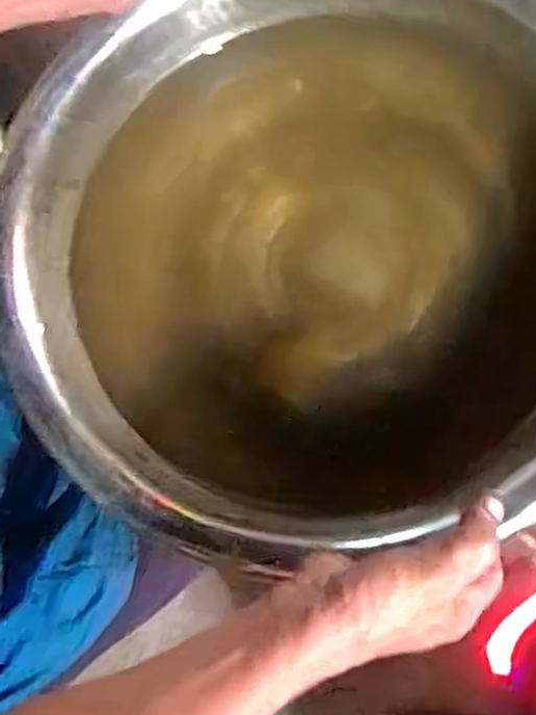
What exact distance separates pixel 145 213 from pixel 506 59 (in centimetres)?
32.2

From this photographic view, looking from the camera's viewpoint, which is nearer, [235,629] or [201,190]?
[235,629]

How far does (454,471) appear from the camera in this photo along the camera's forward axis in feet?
1.92

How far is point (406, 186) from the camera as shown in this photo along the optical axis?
0.61 meters

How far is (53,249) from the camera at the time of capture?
0.53 metres

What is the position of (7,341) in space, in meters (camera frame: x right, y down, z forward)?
(-0.160, -0.014, 0.500)

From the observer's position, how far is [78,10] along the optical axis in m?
0.47

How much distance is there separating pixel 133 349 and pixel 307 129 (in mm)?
234

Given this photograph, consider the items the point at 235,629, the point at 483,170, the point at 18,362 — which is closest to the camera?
the point at 235,629

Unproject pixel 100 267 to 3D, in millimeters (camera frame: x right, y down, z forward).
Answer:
(-136, -79, 643)

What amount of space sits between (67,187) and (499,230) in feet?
1.10

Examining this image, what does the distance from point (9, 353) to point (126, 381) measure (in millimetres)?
145

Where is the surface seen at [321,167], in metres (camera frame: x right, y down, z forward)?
(0.047, -0.164, 0.622)

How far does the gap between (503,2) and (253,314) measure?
1.043 ft

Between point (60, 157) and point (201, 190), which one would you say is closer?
point (60, 157)

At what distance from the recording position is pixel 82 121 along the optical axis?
0.54 meters

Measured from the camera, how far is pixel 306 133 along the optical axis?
0.61 m

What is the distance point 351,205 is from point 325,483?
231 mm

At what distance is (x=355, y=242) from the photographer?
62.8cm

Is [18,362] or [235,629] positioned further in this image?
[18,362]

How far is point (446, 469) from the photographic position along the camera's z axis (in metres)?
0.59

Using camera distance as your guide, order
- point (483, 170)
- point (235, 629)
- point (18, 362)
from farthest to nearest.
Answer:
point (483, 170), point (18, 362), point (235, 629)

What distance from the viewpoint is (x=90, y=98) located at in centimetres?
53.2
